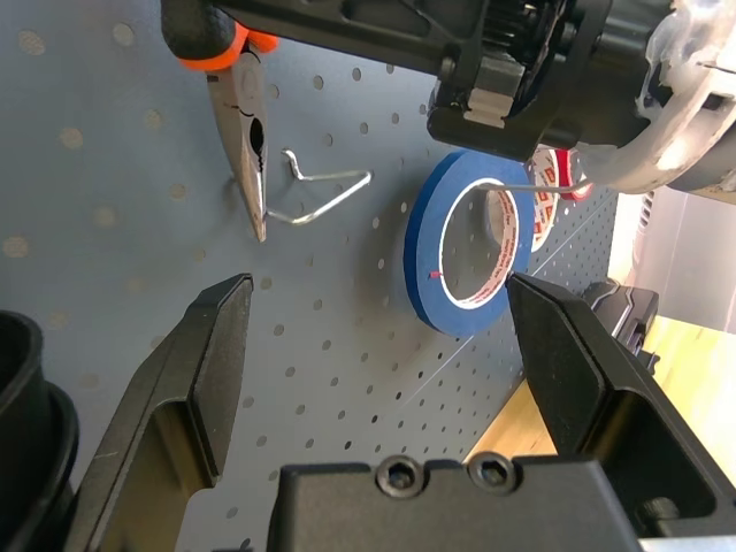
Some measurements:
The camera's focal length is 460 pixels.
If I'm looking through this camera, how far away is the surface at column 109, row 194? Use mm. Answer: 152 mm.
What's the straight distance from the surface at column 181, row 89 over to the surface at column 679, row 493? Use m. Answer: 0.180 m.
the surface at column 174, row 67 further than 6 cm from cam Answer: Yes.
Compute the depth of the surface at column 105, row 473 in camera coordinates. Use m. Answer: 0.066 m.
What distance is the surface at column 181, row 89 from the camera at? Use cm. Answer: 16.3 cm.
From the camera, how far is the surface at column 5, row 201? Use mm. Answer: 131 mm.
